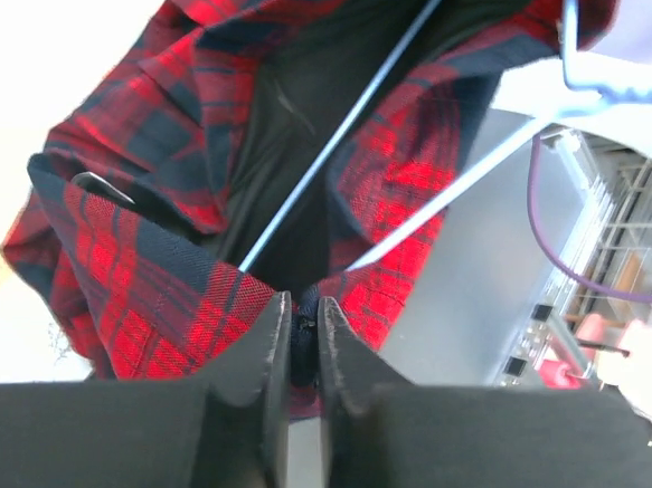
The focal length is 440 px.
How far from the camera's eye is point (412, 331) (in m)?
0.581

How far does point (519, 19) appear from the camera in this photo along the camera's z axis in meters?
0.193

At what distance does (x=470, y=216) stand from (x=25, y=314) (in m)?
0.553

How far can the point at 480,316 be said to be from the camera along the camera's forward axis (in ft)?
2.182

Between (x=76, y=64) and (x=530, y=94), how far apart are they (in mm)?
398

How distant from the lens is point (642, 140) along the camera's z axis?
40.4 cm

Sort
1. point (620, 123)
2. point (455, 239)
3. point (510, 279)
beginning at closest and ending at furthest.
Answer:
1. point (620, 123)
2. point (455, 239)
3. point (510, 279)

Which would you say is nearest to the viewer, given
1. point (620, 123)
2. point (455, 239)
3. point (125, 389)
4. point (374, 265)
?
point (125, 389)

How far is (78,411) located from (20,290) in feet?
1.219

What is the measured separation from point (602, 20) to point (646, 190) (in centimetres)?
273.7

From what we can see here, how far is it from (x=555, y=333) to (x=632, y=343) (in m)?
1.397

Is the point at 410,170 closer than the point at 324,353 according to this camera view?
No

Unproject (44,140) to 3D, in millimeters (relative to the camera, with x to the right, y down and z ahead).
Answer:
(-223, -82, 336)

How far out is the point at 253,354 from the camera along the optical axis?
0.296 feet

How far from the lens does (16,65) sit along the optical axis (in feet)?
1.067

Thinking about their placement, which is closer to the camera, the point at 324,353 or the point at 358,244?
the point at 324,353

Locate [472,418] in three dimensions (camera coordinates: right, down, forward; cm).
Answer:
(1.1, 1.3, 3.2)

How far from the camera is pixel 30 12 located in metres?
0.330

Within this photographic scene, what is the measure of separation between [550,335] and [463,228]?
0.277m

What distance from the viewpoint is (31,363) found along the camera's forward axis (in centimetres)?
33.4

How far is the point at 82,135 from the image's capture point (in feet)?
1.012

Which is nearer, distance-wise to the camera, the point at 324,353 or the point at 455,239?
the point at 324,353

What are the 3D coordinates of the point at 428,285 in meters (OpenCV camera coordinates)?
(0.139, 0.056, 0.598)
